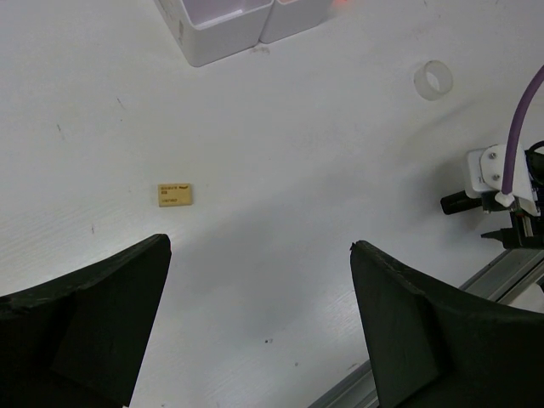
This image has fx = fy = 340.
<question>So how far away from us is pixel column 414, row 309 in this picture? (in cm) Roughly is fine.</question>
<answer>8 centimetres.</answer>
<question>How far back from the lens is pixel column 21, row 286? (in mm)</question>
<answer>300 millimetres.</answer>
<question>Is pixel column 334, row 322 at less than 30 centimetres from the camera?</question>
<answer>Nope.</answer>
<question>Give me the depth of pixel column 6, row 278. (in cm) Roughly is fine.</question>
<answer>30 centimetres.</answer>
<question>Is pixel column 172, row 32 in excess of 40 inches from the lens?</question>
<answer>Nope.</answer>
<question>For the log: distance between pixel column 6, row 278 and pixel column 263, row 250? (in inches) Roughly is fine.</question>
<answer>9 inches.</answer>
